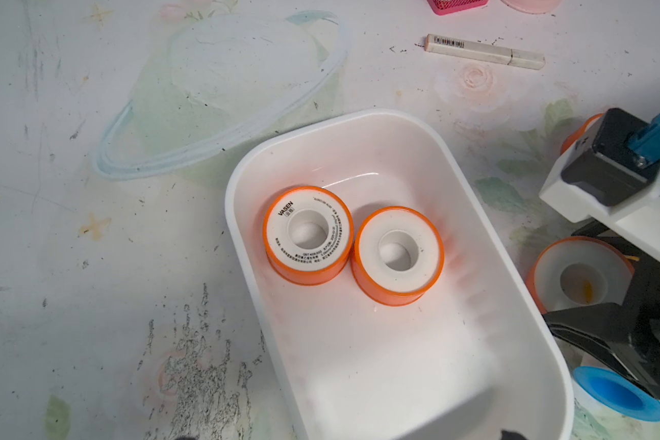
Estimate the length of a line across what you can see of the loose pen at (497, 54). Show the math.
Real span ≈ 13.3 cm
Edge pixels: (423, 41), (545, 63)
Span in the image = √((545 − 423)² + (63 − 41)²) = 124 px
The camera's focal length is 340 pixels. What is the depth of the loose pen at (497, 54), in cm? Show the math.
Depth = focal length × real span / span in the image = 340 × 13.3 / 124 = 36.5 cm
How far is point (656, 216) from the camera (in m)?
0.176
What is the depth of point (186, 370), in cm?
25.2
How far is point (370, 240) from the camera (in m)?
0.266
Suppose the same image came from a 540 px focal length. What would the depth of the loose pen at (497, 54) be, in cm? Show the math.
Depth = focal length × real span / span in the image = 540 × 13.3 / 124 = 57.9 cm
